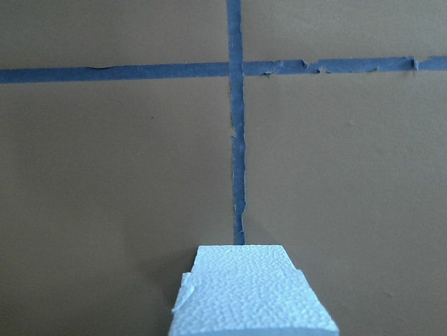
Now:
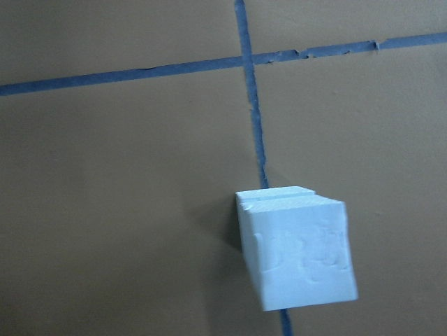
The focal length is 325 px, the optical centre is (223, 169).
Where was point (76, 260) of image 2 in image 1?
out of view
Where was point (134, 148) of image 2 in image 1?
[72, 173]
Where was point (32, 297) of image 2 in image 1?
out of view
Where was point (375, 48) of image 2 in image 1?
[412, 68]
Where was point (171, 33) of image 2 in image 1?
[135, 23]
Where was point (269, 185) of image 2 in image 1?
[245, 241]
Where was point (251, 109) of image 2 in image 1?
[233, 136]
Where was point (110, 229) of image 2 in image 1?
[33, 275]
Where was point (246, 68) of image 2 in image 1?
[233, 79]
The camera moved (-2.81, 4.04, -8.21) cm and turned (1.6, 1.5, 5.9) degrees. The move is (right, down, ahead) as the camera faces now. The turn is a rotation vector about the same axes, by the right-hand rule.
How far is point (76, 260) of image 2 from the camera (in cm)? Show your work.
In image 1: out of view, so can't triangulate
Depth ≈ 31.3 cm
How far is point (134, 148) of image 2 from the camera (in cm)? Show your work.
In image 1: (72, 173)
Lens distortion: small
Corrected for the turn = (72, 173) rotated by (-1.6, -1.5, -5.9) degrees = (63, 198)
Parallax in x = 63 - 134 = -71 px
Pixels from centre = 63 - 223 = -160 px
Depth = (focal length × move right - pixels from centre × move ahead) / parallax = (325 × (-2.81) - (-160) × (-8.21)) / (-71) = (-913.25 - 1313.6) / (-71) = -2226.85 / (-71) = 31.4 cm
